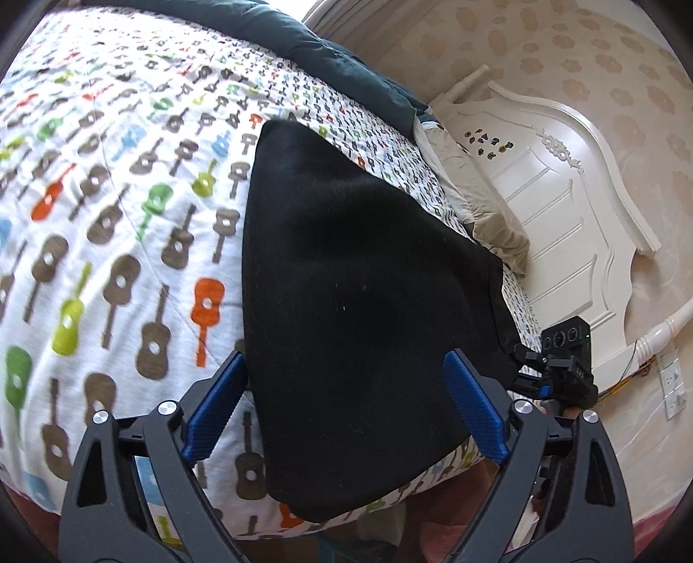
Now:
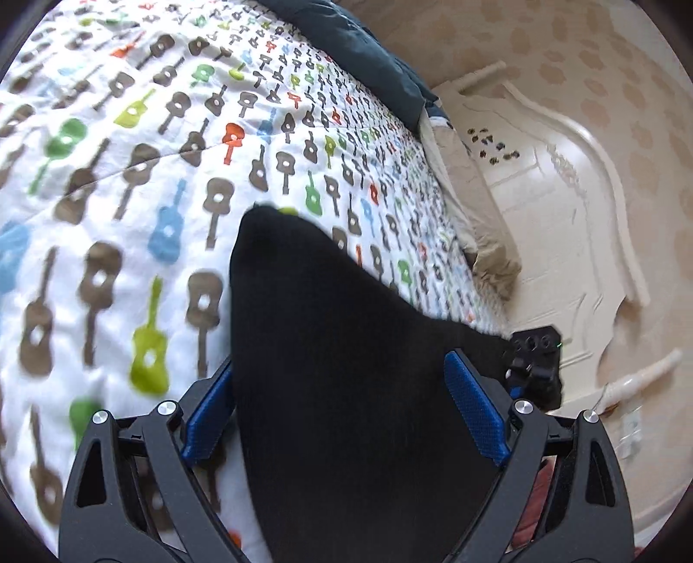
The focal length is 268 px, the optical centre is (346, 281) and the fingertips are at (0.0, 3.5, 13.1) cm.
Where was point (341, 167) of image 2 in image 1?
[332, 144]
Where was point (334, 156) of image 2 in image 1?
[326, 137]
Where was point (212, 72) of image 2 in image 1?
[238, 88]
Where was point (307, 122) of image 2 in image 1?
[305, 118]
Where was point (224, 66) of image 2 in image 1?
[245, 86]
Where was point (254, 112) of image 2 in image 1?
[268, 109]
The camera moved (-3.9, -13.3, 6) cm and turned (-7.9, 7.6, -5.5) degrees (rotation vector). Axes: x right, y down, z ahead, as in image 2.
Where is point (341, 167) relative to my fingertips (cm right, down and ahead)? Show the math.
Same point in image 1: (332, 144)
Lens distortion: too large to triangulate
Depth: about 25.7 cm
Right of the camera: about -0.4 cm
Down from the camera: about -11.7 cm
Offset = (right, down, depth) - fingertips = (-0.4, -11.7, 25.7) - (0.0, 3.5, 13.1) = (-0.4, -15.2, 12.6) cm
Is that point where the fingertips would close? no
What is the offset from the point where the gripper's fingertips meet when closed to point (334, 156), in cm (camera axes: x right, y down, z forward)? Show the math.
Same point in image 1: (326, 137)
Lens distortion: too large to triangulate
Depth: about 25.4 cm
Right of the camera: about -1.2 cm
Down from the camera: about -12.8 cm
Offset = (right, down, depth) - fingertips = (-1.2, -12.8, 25.4) - (0.0, 3.5, 13.1) = (-1.2, -16.3, 12.3) cm
Is that point where the fingertips would close? no
